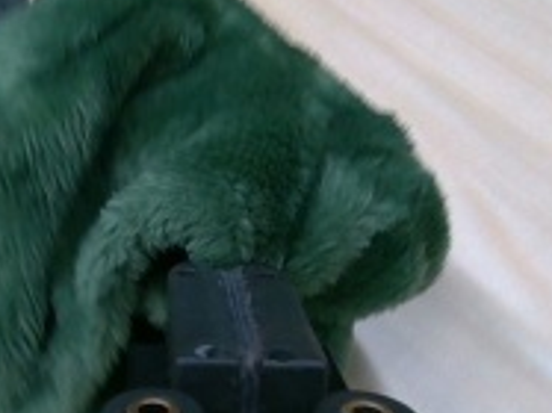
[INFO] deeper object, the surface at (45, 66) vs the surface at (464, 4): The surface at (464, 4).
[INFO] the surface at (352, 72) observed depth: 10.5 inches.
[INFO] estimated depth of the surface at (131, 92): 4.8 inches.
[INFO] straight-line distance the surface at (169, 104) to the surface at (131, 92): 0.4 inches.
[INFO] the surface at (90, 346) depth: 3.7 inches.
